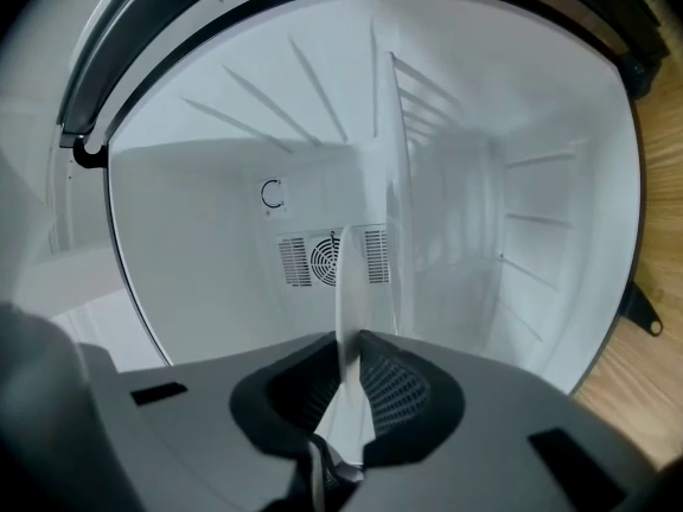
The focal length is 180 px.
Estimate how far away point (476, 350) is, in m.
0.269
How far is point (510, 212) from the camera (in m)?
0.197
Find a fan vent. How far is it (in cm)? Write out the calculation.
Location: (293, 254)
Opposite edges: (290, 239), (298, 286)
Apparent size = √((298 − 290)² + (286 − 239)²) = 48 px
Actual size ≈ 8.3 cm
Distance = focal length × actual size ÷ apparent size = 180 × 8.3 ÷ 48 = 31.1 cm
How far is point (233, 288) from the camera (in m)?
0.224
